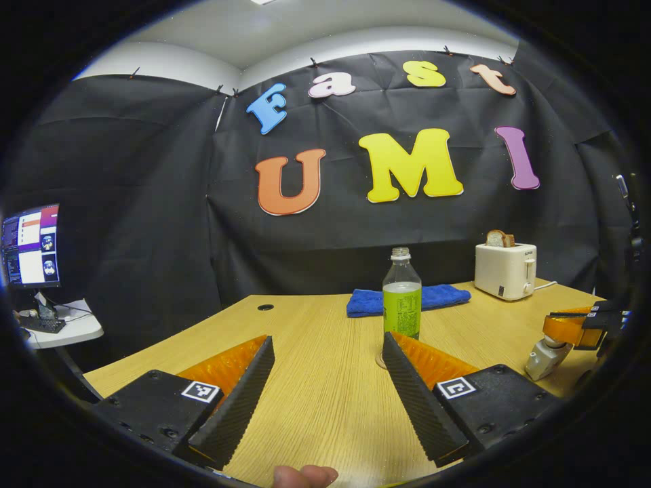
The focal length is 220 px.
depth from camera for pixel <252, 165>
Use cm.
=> about 82.5 cm
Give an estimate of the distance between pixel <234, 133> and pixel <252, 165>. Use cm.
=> about 28.7 cm
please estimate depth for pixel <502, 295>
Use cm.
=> about 40.8 cm
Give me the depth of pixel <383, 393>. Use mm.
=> about 208 mm
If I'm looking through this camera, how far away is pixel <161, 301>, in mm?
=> about 620 mm
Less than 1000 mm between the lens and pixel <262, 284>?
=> yes
